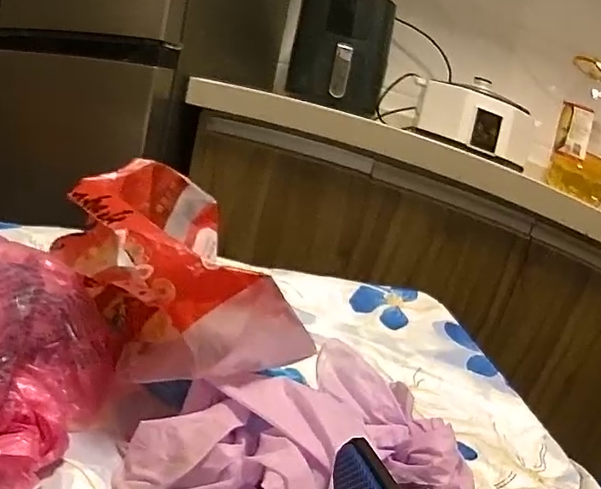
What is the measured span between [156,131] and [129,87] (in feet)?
0.278

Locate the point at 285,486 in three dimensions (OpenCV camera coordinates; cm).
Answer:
(-0.2, 7.2, 14.6)

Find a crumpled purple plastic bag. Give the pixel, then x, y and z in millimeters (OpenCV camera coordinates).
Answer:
[270, 455], at (-8, 67, 157)

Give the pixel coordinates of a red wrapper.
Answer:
(159, 250)

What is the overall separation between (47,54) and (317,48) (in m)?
0.568

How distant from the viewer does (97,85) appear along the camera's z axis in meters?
0.774

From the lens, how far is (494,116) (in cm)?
100.3

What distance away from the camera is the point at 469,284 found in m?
0.856

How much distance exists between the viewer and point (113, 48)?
0.758 meters

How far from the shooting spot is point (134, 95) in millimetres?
768

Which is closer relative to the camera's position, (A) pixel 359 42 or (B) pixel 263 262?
(B) pixel 263 262

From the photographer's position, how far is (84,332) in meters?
0.201

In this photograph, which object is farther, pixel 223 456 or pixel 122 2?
pixel 122 2

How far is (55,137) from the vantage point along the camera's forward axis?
0.808m

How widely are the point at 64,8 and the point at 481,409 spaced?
0.828 meters

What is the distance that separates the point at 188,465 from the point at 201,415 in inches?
0.80

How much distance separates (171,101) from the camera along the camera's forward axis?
82.8 cm

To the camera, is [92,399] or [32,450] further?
[92,399]

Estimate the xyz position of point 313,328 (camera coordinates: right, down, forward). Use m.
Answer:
(0.011, 0.064, 0.399)
